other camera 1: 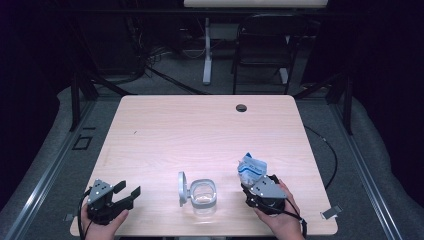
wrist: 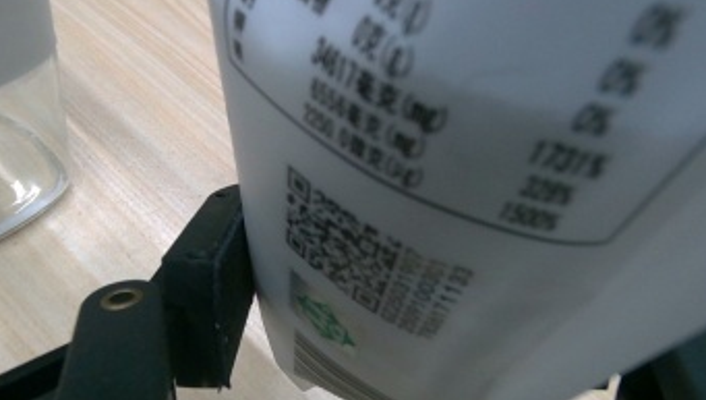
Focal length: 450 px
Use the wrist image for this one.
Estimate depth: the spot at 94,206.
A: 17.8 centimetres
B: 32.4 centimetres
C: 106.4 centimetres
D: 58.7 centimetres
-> A: 17.8 centimetres
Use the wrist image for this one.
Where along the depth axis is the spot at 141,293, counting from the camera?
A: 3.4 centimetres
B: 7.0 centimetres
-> B: 7.0 centimetres
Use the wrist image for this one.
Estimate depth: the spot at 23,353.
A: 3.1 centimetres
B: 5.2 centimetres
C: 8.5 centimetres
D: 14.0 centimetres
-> D: 14.0 centimetres
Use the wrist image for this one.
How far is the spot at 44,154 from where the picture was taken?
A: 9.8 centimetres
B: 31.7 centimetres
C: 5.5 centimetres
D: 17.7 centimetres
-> D: 17.7 centimetres
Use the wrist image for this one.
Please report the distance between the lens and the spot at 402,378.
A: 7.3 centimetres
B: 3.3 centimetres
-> A: 7.3 centimetres
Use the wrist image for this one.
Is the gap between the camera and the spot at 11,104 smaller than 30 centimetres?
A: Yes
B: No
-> A: Yes
